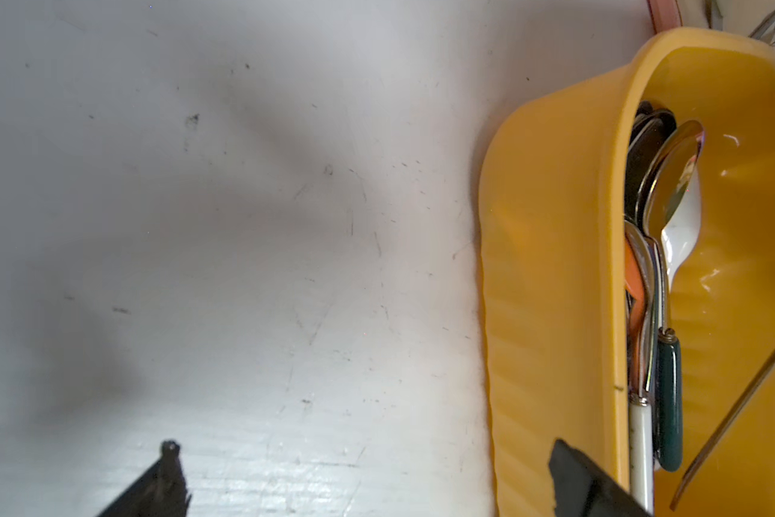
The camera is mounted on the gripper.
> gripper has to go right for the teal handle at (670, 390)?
Yep
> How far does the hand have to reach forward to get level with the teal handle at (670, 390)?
10.6 centimetres
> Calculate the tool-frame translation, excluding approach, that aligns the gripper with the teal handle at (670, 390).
Right by 17.2 centimetres, then down by 8.7 centimetres
